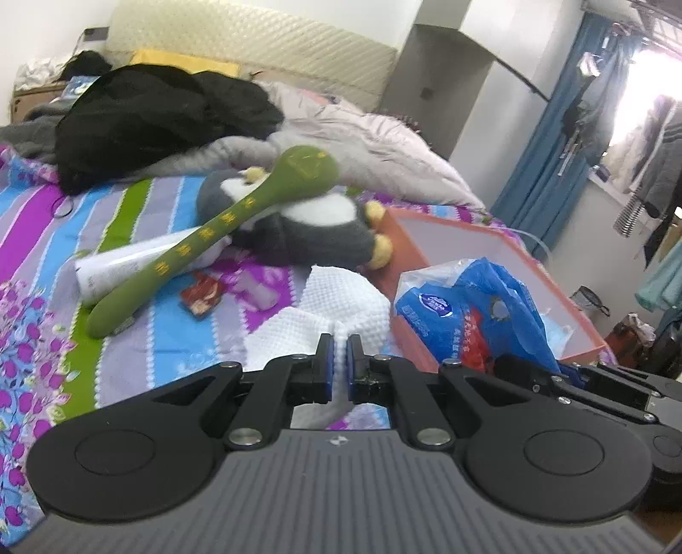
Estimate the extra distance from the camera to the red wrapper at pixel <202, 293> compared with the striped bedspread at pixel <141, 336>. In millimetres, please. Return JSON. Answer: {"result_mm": 57}
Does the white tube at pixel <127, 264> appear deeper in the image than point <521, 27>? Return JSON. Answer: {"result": false}
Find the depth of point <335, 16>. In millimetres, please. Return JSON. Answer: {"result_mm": 1536}
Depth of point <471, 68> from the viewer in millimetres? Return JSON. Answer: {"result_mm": 1703}
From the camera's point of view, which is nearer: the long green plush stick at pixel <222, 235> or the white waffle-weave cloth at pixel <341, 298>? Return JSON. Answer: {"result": "white waffle-weave cloth"}
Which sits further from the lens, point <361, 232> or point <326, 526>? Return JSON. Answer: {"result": "point <361, 232>"}
